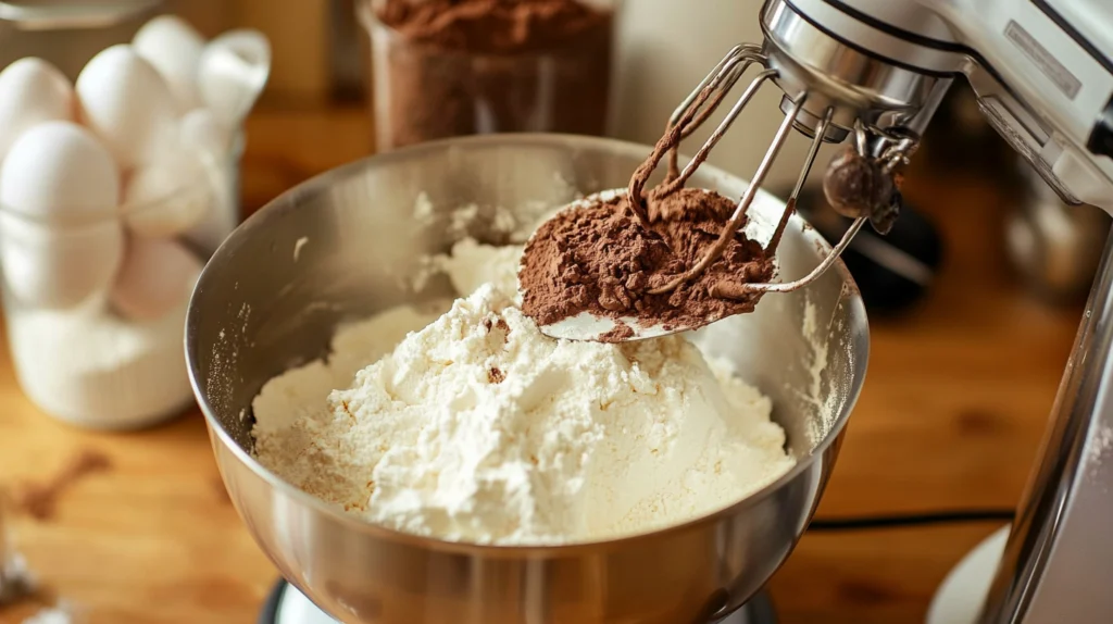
### Which is further into the scene, the bowl rim or the white egg @ (127, 104)?
It would be the white egg.

### What depth would a depth sensor at the camera report for the spot at pixel (808, 344)?
628 mm or so.

### For my depth test, please say which of the white flour mound @ (516, 424) and the spot at pixel (17, 103) is the farther object.
The spot at pixel (17, 103) is deeper.

### Let me know the depth of the spot at pixel (573, 365).
Somewhere near 576 mm.

### What's the range from the camera to the spot at pixel (1057, 511)?
Approximately 575 mm.

### how far between the bowl rim @ (462, 544) and the white flour mound @ (516, 424)
My estimate is 71 mm.

